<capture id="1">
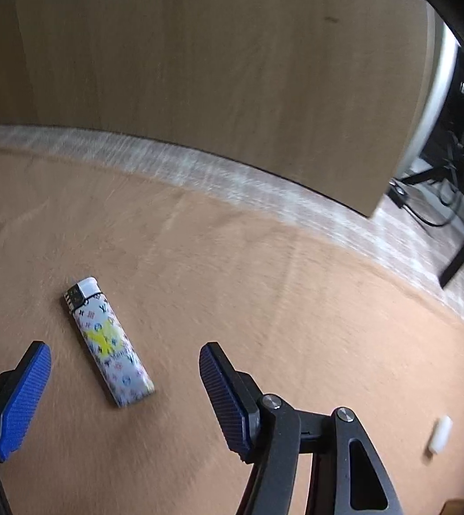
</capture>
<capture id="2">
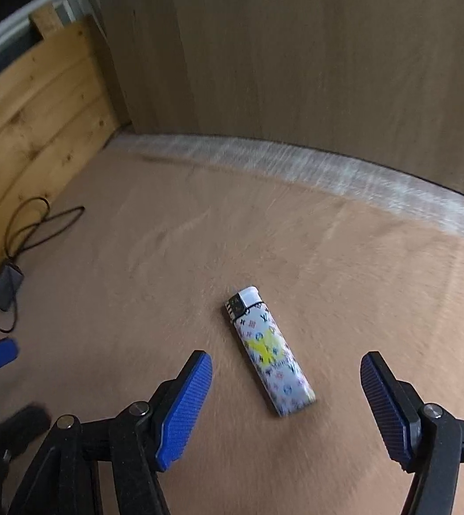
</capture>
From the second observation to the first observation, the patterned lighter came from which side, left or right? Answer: Right.
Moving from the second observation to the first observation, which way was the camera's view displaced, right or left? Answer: Right.
